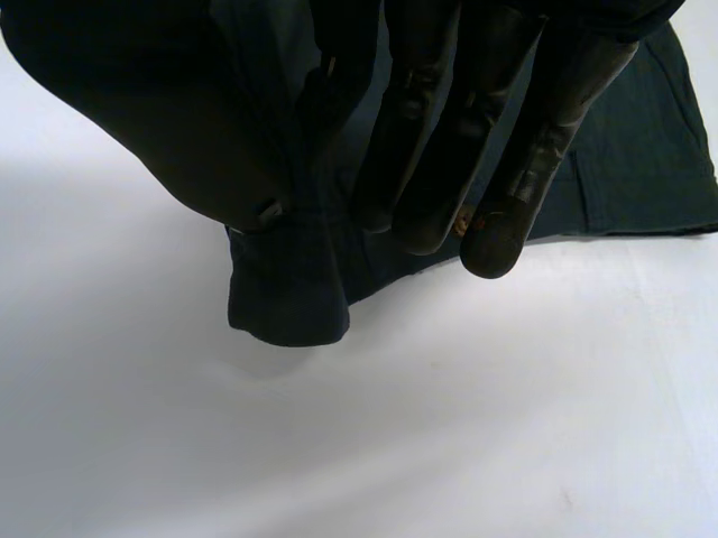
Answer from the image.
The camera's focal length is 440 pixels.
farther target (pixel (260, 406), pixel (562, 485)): pixel (562, 485)
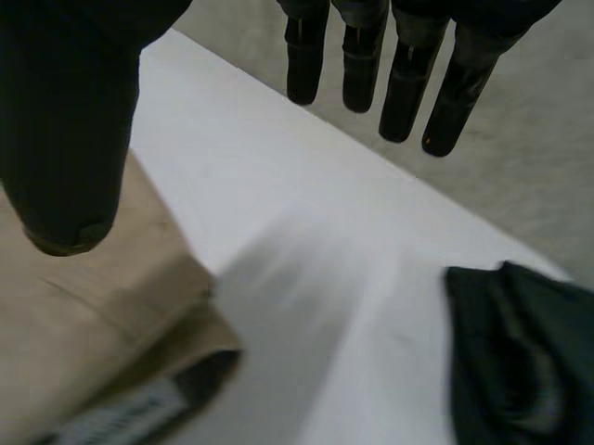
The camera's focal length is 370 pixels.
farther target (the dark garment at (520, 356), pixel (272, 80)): pixel (272, 80)
